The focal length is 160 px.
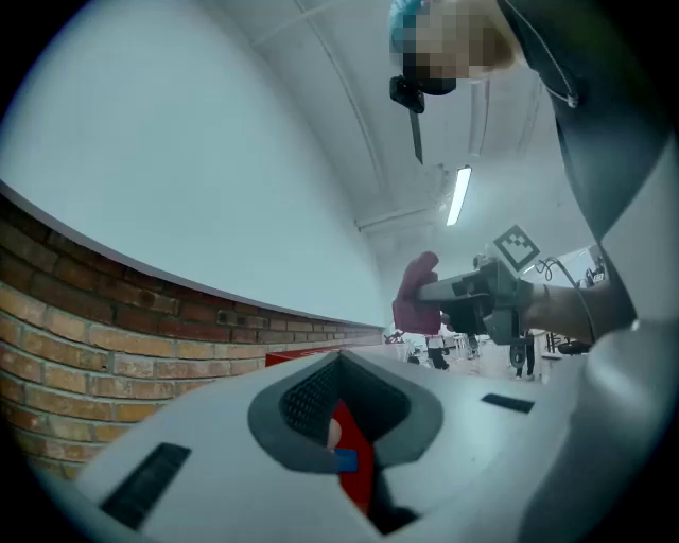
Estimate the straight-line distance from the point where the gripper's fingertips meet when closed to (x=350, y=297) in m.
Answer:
1.281

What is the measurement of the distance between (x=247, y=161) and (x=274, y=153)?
260 mm

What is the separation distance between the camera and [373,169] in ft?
5.605

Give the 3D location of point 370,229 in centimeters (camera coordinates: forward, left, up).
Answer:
(247.1, -49.2, 66.9)

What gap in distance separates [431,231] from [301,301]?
3.293 m

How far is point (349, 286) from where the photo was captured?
4.591 ft

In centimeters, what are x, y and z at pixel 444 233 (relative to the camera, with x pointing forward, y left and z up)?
(293.1, -215.5, 78.4)

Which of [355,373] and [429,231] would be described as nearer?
[355,373]

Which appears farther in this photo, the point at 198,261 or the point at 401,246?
the point at 401,246

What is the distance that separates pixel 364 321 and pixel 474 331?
1.510m

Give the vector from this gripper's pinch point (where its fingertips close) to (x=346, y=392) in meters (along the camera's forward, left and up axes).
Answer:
(-0.015, 0.003, -0.030)

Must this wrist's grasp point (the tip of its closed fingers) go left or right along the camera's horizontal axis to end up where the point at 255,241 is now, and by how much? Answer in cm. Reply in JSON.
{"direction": "left", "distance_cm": 31.5}

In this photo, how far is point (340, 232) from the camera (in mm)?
1468

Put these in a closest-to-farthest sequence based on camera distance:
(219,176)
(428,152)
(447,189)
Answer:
1. (219,176)
2. (428,152)
3. (447,189)

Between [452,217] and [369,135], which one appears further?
[452,217]

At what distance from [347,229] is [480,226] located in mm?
2848

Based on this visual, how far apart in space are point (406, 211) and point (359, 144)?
1.188m

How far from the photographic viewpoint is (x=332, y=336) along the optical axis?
1168 millimetres

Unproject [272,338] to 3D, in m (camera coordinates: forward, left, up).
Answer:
(0.652, 0.302, -0.300)

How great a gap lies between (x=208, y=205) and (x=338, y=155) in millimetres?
1693

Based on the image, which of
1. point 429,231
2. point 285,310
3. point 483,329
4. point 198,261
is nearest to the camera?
point 483,329

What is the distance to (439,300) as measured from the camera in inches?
7.89

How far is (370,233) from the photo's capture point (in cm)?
262.4

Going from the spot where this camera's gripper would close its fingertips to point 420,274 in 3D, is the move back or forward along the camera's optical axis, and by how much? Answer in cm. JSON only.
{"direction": "forward", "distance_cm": 12.5}

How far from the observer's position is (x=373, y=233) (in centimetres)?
267.0

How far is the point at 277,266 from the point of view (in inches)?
24.58

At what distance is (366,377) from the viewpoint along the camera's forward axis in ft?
0.259
